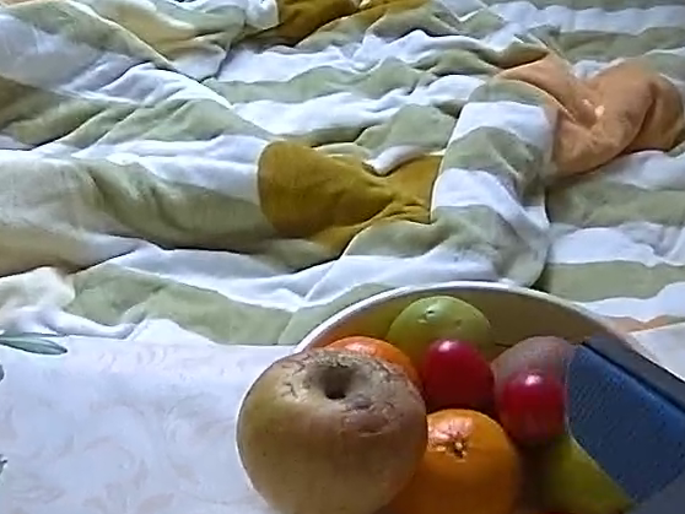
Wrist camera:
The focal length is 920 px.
- closer one (the brown apple at 330,427, the striped quilt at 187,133): brown apple
- distance the brown apple at 330,427 to the striped quilt at 187,133 (centimeters): 61
- the brown apple at 330,427 grasp width (centimeters): 7
